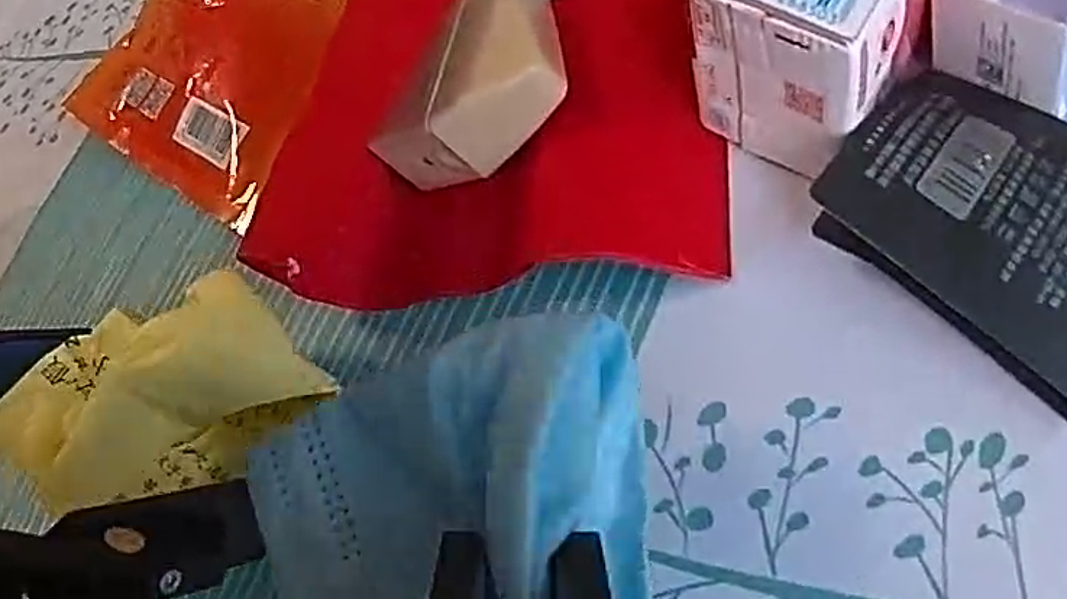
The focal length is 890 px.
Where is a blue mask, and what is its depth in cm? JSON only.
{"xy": [459, 420], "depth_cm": 13.4}
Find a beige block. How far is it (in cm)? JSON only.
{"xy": [477, 70], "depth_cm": 20.2}
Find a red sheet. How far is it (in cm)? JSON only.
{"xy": [549, 187], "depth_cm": 20.4}
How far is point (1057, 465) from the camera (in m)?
0.153
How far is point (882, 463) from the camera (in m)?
0.166
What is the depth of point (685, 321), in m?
0.194
